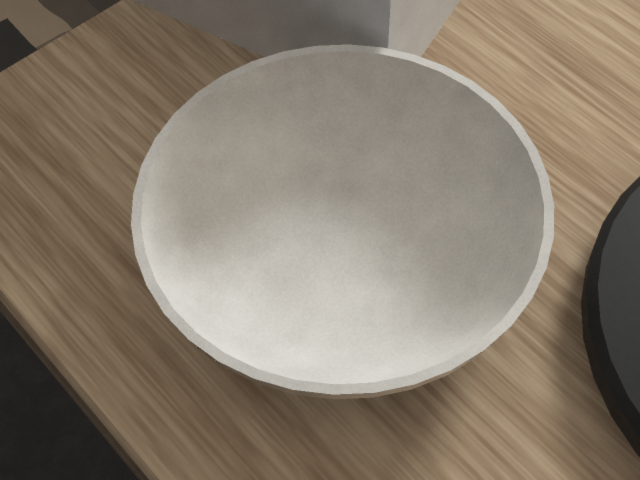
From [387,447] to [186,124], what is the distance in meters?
0.120

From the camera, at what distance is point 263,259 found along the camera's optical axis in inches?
13.08

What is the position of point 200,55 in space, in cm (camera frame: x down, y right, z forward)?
(-7.0, -4.5, 38.6)

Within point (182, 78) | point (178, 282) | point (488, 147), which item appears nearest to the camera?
point (178, 282)

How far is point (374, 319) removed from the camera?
1.049 ft

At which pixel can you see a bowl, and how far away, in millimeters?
[342,221], 340 millimeters

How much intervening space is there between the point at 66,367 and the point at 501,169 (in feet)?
0.495

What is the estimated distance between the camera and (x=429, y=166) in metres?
0.345

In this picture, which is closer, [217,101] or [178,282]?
[178,282]

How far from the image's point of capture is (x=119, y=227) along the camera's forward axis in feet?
1.131

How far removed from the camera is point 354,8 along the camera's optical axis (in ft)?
1.108

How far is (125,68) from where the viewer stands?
1.258 ft

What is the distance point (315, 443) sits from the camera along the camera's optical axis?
0.992 feet

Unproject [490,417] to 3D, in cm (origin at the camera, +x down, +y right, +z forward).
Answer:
(5.3, 5.1, 30.6)

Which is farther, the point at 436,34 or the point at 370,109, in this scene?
the point at 436,34

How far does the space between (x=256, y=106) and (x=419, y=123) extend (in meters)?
0.055

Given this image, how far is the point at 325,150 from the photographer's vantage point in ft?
1.155

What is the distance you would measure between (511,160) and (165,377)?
0.128m
